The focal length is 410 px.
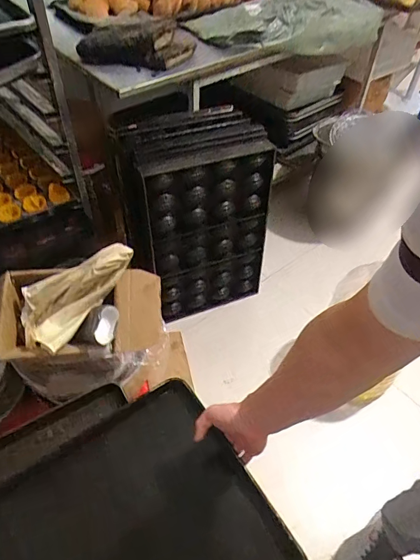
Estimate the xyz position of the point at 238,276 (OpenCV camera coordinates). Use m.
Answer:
(0.102, -0.013, 1.506)

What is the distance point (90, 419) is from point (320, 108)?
1.70 m

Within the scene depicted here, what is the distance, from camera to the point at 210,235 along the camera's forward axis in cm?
133.1

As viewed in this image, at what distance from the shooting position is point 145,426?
795mm

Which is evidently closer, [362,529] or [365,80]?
[362,529]

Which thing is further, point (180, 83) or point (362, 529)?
point (180, 83)

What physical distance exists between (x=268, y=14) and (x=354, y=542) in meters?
1.63

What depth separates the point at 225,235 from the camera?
1.35 meters

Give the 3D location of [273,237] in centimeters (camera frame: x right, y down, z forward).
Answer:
(26.1, -17.4, 169.8)

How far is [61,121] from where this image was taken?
4.081 feet

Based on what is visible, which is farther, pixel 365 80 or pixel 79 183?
pixel 365 80

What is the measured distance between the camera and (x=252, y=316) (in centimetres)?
165.0

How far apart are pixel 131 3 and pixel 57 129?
651 millimetres

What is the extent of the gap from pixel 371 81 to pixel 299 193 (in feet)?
2.02

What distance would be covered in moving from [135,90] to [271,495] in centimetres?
118.2

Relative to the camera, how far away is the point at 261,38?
1.35 metres

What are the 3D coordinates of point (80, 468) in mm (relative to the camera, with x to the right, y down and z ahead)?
(-235, 342, 753)

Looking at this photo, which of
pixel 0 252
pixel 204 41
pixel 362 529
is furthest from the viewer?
pixel 204 41

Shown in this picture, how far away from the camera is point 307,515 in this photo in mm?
1129

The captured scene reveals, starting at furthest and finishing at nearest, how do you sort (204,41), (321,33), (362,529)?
1. (321,33)
2. (204,41)
3. (362,529)

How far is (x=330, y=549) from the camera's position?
110.5 cm

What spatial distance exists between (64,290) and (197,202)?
0.50 metres

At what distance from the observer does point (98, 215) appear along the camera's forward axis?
1.39 metres
